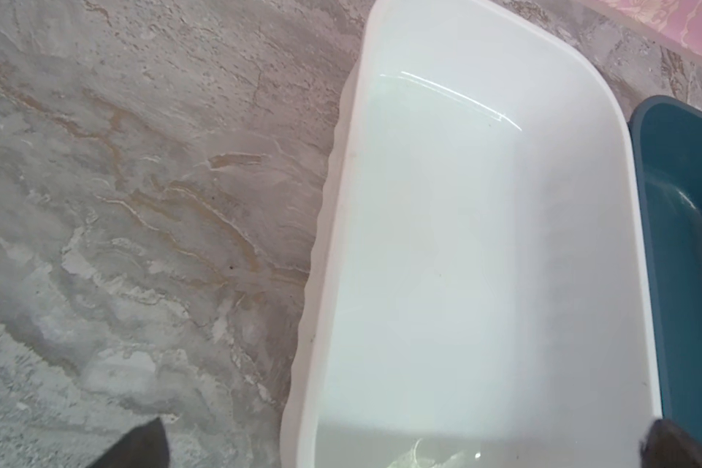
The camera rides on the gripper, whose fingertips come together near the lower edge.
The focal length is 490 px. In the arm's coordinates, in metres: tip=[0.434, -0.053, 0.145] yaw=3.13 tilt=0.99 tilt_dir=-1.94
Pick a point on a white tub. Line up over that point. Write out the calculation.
White tub: pixel (471, 410)
Spot straight below the gripper: (295, 437)
Gap right in the image ~ 0.109 m
Gap up in the image ~ 0.006 m
Image right, in the arm's axes = (cos(yaw), sin(yaw)) = (cos(3.13), sin(3.13)) = (-1.000, 0.012)
Image up, in the arm's axes = (-sin(yaw), cos(yaw)) = (-0.012, -1.000)
Move = gap right * image right + gap up * image up = 0.109 * (-1.000, 0.012) + 0.006 * (-0.012, -1.000) = (-0.109, -0.005) m
Target = tip + move = (0.434, -0.053) + (-0.109, -0.005) = (0.325, -0.058) m
Distance to move = sqrt((-0.109)**2 + (-0.005)**2) = 0.109 m
Lined up to begin with (within 0.02 m)? 0.109 >= 0.02, so no
